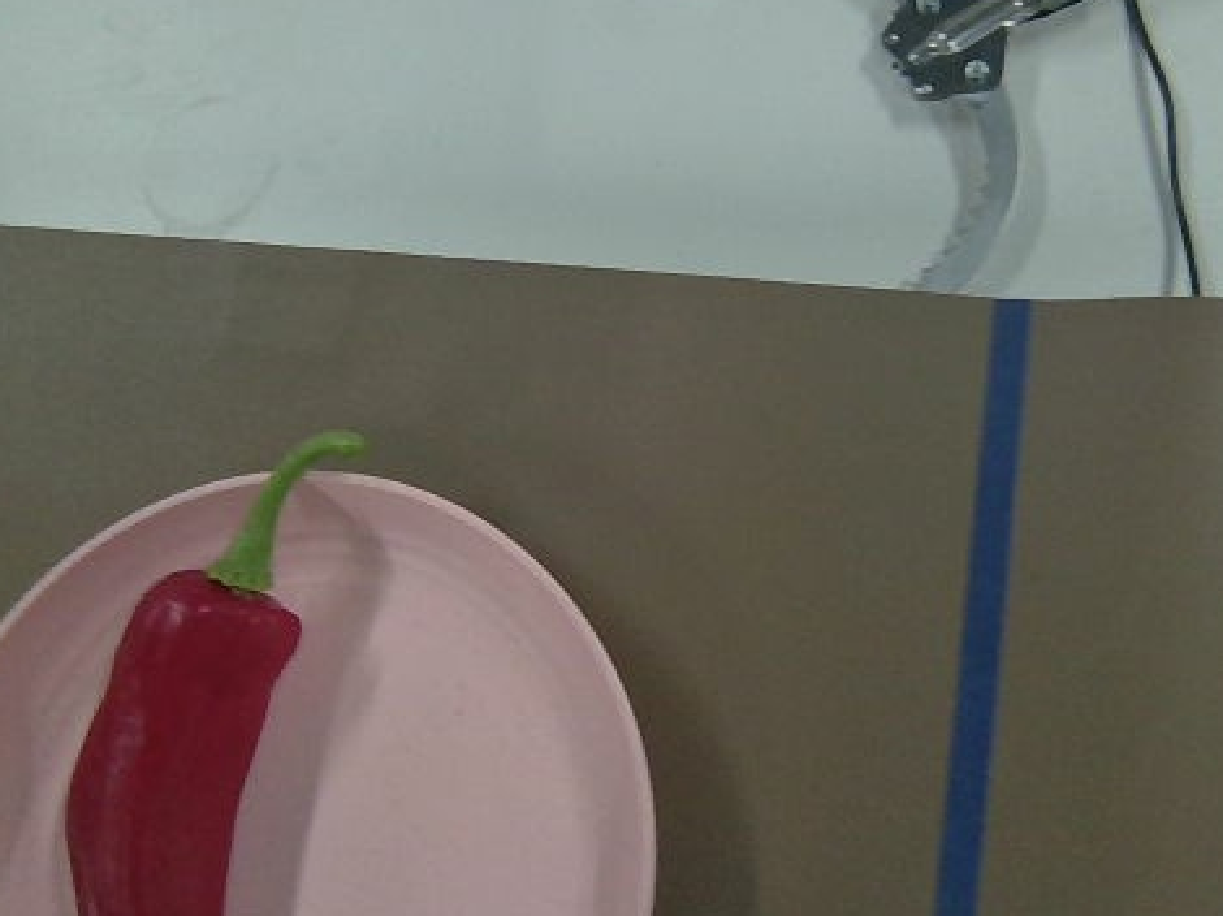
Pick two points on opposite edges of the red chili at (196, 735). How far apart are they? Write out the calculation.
Physical size ≈ 4.0 cm
Edges: (98, 709), (254, 751)
Apparent size = √((254 - 98)² + (751 - 709)²) = 162 px
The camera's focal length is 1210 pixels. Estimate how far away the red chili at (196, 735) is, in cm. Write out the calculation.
Distance from the camera = focal length × physical size / apparent size = 1210 × 4.0 / 162 = 29.9 cm
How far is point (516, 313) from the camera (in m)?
0.357
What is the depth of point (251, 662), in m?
0.314
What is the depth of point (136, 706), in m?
0.305
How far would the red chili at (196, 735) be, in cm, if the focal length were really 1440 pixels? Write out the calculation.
Distance from the camera = focal length × physical size / apparent size = 1440 × 4.0 / 162 = 35.6 cm
